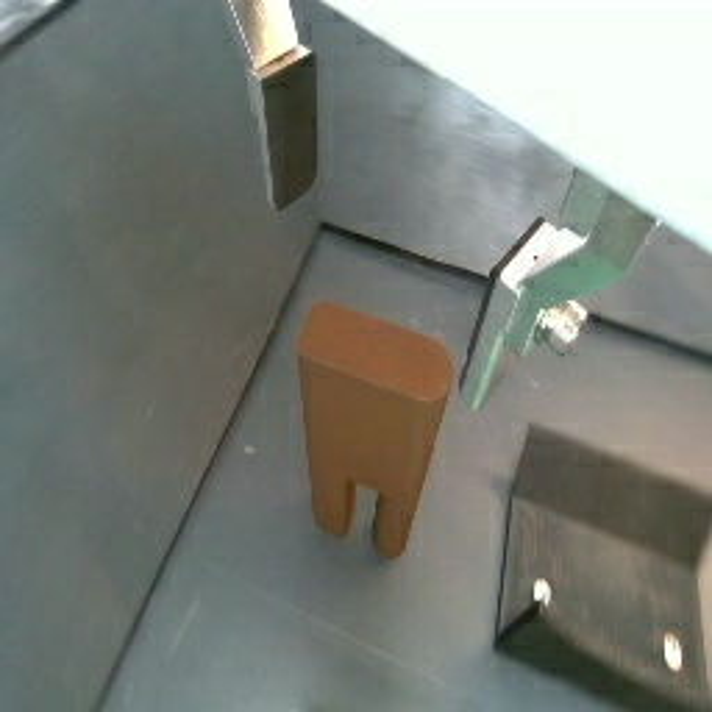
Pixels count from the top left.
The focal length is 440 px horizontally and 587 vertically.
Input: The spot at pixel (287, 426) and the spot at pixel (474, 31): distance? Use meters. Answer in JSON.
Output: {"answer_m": 0.278}
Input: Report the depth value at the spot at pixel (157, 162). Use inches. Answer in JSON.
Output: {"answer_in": 12.1}
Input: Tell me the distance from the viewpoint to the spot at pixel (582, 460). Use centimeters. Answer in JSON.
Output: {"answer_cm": 28.8}
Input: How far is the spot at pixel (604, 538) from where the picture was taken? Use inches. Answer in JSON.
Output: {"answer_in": 11.4}
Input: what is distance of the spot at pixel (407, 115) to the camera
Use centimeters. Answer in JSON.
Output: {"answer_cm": 39.3}
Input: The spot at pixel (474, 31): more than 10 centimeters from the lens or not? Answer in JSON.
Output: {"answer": false}
